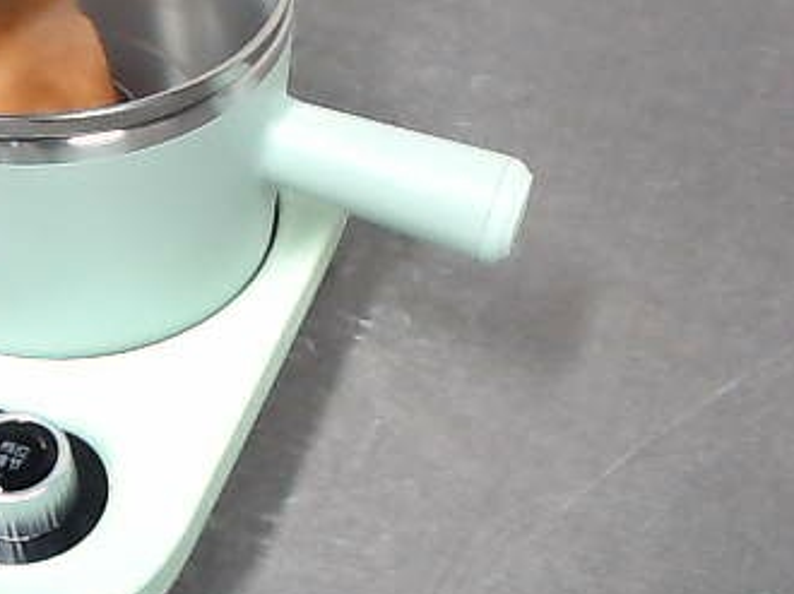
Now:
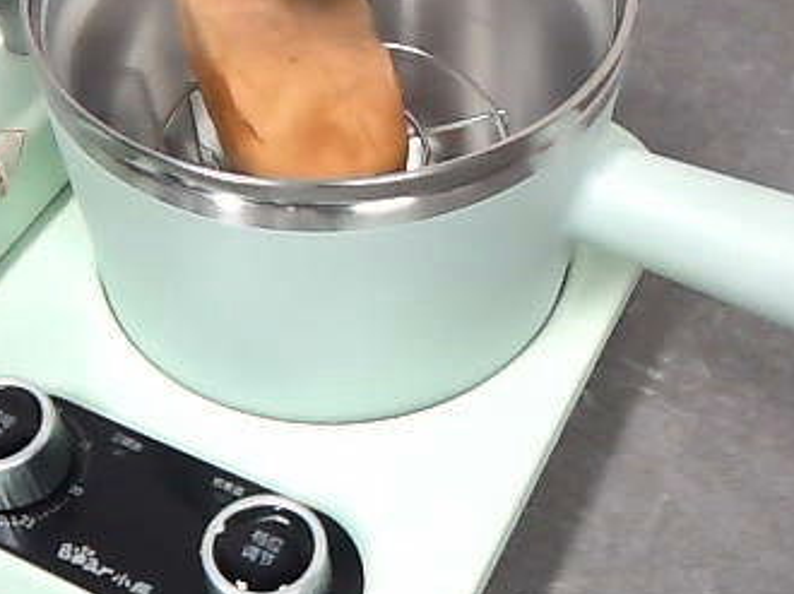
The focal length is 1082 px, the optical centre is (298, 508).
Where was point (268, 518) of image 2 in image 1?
[14, 430]
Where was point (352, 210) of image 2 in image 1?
[69, 142]
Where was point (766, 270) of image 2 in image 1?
[417, 201]
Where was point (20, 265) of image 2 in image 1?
out of view
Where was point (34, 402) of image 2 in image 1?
out of view
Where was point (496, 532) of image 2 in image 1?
[222, 439]
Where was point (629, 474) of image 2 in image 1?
[347, 406]
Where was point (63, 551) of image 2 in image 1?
out of view
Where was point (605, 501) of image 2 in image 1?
[327, 428]
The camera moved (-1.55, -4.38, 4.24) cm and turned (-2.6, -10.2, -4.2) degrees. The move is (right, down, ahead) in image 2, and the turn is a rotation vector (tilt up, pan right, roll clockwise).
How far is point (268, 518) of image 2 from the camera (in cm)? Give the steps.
Match in image 1: (14, 430)
Lens distortion: small
Without the rotation = (14, 430) rotated by (2.6, 10.2, 4.2) degrees = (220, 370)
Disparity in y = 370 - 518 = -148 px
Pixels from centre = 370 - 508 = -138 px
Depth = (focal length * move down - pixels from centre * move ahead) / disparity = (1082 * (-4.38) - (-138) * 4.24) / (-148) = (-4739.16 - (-585.12)) / (-148) = -4154.04 / (-148) = 28.1 cm
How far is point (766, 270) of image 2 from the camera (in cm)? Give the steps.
Match in image 1: (417, 201)
Lens distortion: small
Without the rotation = (417, 201) rotated by (2.6, 10.2, 4.2) degrees = (647, 151)
Disparity in x = 647 - 766 = -119 px
Pixels from centre = 647 - 298 = 349 px
Depth = (focal length * move right - pixels from centre * move ahead) / disparity = (1082 * (-1.55) - 349 * 4.24) / (-119) = (-1677.1 - 1479.76) / (-119) = -3156.86 / (-119) = 26.5 cm
